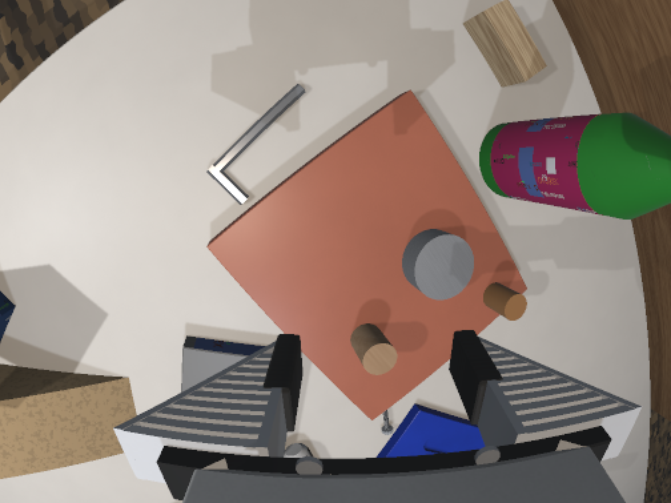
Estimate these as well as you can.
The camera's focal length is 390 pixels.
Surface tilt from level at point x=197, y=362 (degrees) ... 0
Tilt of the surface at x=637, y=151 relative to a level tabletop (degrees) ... 65
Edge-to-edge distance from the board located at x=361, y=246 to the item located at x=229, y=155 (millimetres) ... 5
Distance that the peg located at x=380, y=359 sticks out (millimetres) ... 30
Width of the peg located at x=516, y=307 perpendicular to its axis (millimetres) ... 19
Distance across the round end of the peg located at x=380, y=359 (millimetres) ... 21
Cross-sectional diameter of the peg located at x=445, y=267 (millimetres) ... 41
